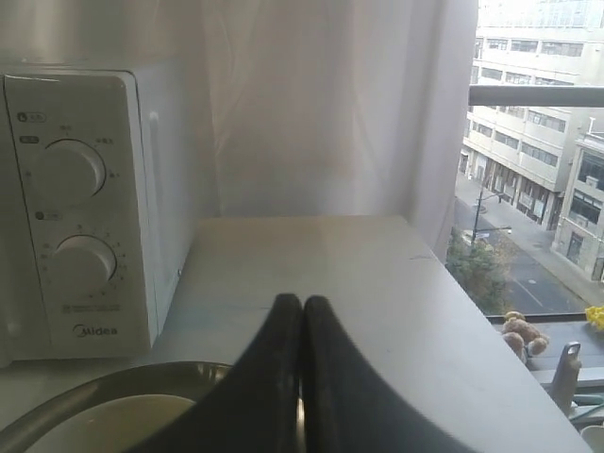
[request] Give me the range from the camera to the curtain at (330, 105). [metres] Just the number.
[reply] 0.670
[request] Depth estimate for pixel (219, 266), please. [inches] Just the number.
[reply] 22.6
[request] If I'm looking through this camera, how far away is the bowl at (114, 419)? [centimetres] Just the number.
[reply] 28.5
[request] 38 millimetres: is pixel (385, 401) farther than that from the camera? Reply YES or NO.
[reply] YES
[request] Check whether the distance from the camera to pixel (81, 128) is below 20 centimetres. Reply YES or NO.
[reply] NO
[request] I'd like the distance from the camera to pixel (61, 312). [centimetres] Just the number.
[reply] 36.6
